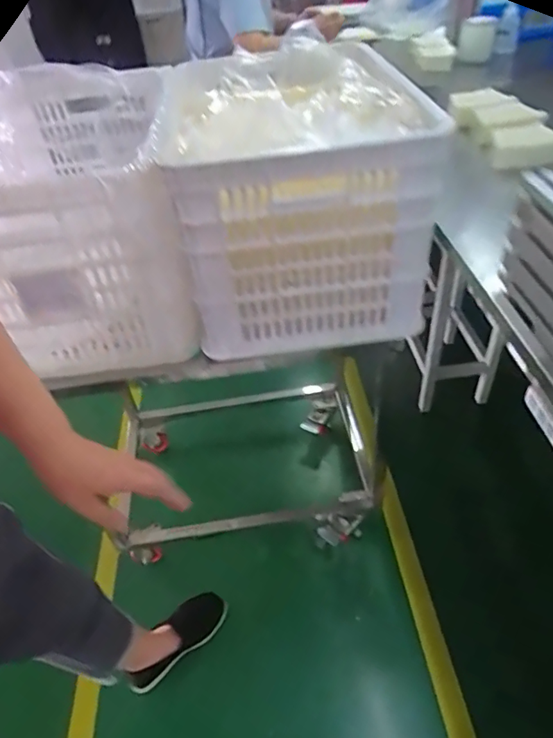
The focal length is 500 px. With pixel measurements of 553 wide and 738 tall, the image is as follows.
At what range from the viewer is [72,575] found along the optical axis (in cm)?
76.2

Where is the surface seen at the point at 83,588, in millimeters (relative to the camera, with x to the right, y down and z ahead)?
(-302, 343, 782)

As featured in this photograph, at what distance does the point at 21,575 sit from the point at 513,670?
4.862 ft

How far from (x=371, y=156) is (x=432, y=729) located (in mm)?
1022

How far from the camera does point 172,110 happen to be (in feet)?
2.635

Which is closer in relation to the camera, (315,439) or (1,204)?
(1,204)

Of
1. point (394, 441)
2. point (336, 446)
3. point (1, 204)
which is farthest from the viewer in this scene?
point (394, 441)

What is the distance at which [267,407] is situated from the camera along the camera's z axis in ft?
4.785

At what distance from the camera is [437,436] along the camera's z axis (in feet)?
4.984

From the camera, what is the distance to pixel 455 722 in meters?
0.951

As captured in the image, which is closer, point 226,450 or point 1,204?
point 1,204

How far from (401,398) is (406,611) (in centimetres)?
62.6

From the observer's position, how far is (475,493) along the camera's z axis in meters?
1.511

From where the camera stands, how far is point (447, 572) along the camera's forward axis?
5.269 ft

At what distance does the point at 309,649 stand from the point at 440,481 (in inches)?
27.39

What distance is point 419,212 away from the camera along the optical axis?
25.47 inches

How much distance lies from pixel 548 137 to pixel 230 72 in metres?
0.562

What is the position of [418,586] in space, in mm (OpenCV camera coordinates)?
(322, 494, 1136)

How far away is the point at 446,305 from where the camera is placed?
158.7 cm

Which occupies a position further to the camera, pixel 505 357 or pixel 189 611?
pixel 505 357

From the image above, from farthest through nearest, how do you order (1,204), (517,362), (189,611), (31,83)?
(517,362) → (189,611) → (31,83) → (1,204)

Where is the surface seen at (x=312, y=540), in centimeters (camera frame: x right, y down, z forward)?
(8.6, 41.1, 120.5)

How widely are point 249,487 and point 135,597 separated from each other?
43.6 centimetres
